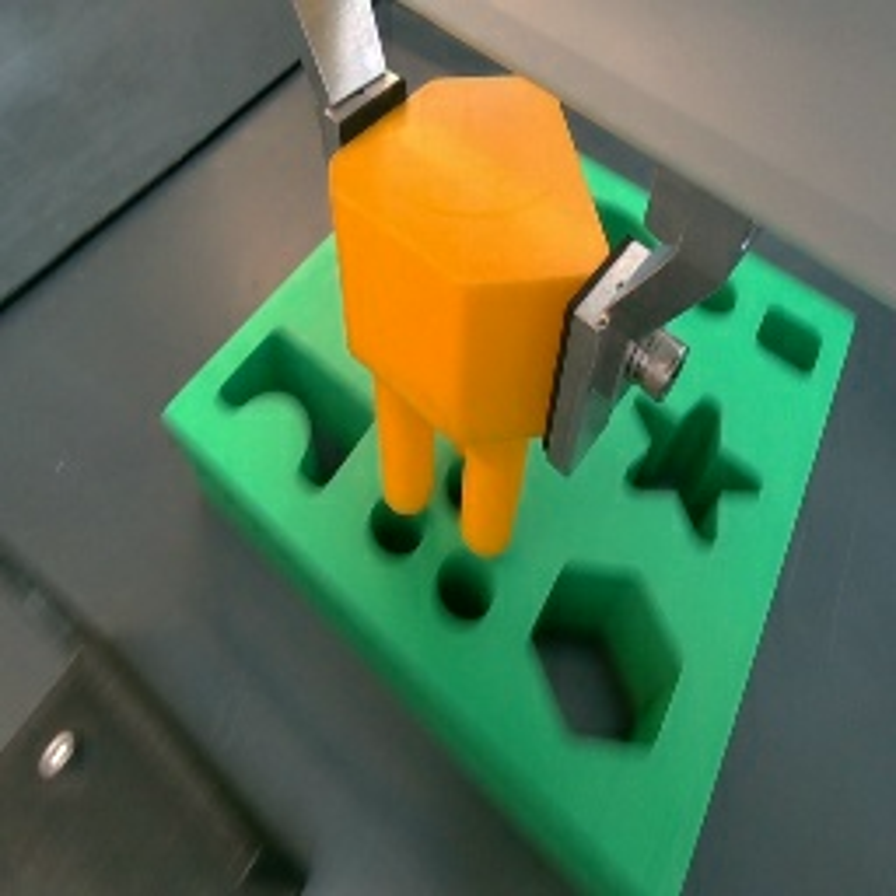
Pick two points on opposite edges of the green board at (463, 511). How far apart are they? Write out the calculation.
True size ≈ 24.3 cm
Edges: (167, 421), (766, 604)
Size in pixels = √((766 - 167)² + (604 - 421)²) = 626 px
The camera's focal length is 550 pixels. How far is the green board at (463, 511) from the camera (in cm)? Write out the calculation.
Distance from the camera = focal length × true size / size in pixels = 550 × 24.3 / 626 = 21.3 cm
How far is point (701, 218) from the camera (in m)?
0.088
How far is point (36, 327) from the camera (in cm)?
31.5
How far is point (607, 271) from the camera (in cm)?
10.6
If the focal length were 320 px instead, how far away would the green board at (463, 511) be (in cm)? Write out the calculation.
Distance from the camera = focal length × true size / size in pixels = 320 × 24.3 / 626 = 12.4 cm
